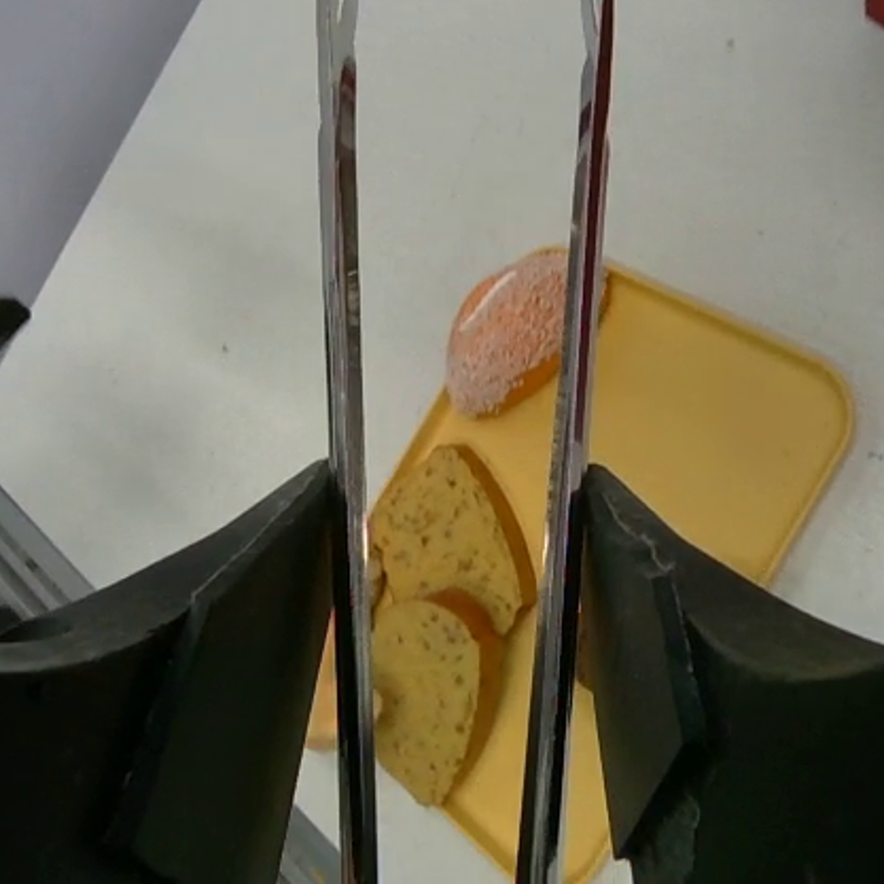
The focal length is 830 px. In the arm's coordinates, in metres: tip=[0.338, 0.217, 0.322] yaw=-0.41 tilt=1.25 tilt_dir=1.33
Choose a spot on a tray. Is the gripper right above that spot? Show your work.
Tray: at (721, 422)
Going straight down, the gripper lands at: (762, 601)
Gap right in the image ≈ -0.012 m
Gap up in the image ≈ 0.092 m
Image right, in the arm's axes = (cos(yaw), sin(yaw)) = (cos(-0.41), sin(-0.41)) = (0.917, -0.399)
Image up, in the arm's axes = (-sin(yaw), cos(yaw)) = (0.399, 0.917)
Move = gap right × image right + gap up × image up = -0.012 × (0.917, -0.399) + 0.092 × (0.399, 0.917) = (0.026, 0.089) m
Goal = tip + move = (0.338, 0.217) + (0.026, 0.089) = (0.364, 0.306) m
Length of the move = √(0.026² + 0.089²) = 0.093 m
Lined up (within 0.02 m)? 0.093 ≥ 0.02, so no
